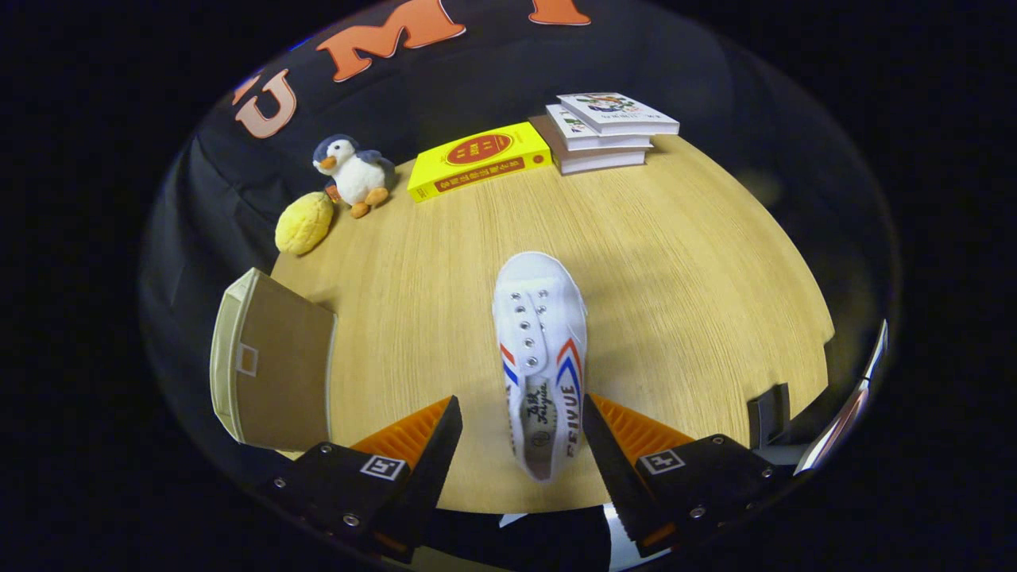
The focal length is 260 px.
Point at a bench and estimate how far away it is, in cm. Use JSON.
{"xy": [675, 262], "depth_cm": 26.6}
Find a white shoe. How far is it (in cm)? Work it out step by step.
Pixel: (543, 349)
Opposite edges: (503, 372), (584, 360)
Span in pixels = sqrt((584 - 503)^2 + (372 - 360)^2) = 82 px
True span: about 6.5 cm
Distance from the camera = focal length * true span / span in pixels = 260 * 6.5 / 82 = 20.6 cm
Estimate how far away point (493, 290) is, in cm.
30.5
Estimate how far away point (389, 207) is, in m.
0.451
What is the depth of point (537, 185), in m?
0.378
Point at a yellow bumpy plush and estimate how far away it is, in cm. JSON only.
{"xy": [303, 222], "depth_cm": 40.4}
